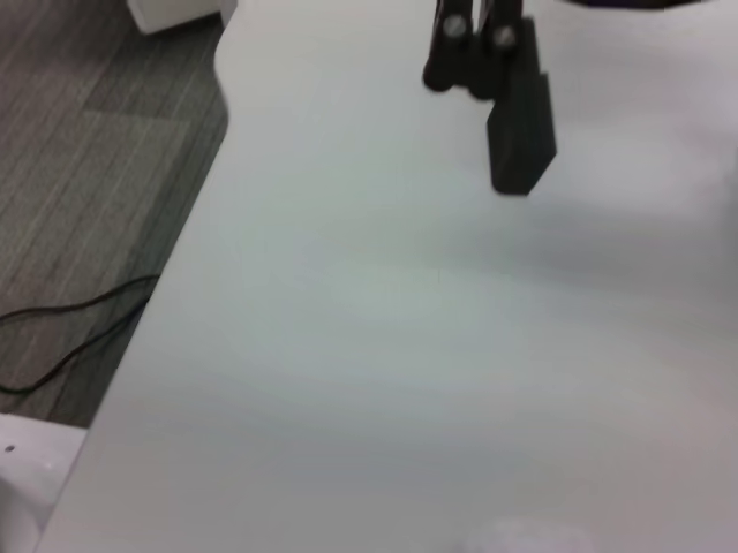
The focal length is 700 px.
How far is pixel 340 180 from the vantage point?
0.30 meters

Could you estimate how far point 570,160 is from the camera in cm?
30.6

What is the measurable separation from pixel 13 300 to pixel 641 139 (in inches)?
44.40

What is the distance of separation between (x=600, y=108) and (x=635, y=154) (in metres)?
0.03

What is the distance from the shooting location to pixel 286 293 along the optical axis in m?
0.27

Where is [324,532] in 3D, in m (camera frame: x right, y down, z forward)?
(-0.016, 0.081, 0.222)

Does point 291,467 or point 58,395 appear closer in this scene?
point 291,467

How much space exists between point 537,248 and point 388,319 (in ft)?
0.22

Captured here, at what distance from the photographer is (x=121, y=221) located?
4.130 feet

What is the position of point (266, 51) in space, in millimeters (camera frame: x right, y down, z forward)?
(-56, -115, 356)

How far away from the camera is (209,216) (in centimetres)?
29.7

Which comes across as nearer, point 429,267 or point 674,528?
point 674,528

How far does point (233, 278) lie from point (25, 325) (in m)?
1.00

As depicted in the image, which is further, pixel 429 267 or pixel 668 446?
pixel 429 267

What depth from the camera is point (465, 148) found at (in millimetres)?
313

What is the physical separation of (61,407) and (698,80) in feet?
3.25

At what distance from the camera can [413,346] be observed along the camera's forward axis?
258mm

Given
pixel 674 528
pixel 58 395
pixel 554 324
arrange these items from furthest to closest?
pixel 58 395
pixel 554 324
pixel 674 528

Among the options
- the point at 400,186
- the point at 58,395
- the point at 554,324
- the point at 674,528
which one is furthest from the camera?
the point at 58,395

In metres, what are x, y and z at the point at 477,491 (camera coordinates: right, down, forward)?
(0.033, 0.069, 0.228)

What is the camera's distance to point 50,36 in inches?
61.26

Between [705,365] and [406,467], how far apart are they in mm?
112

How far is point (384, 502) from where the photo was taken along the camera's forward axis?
0.23 m
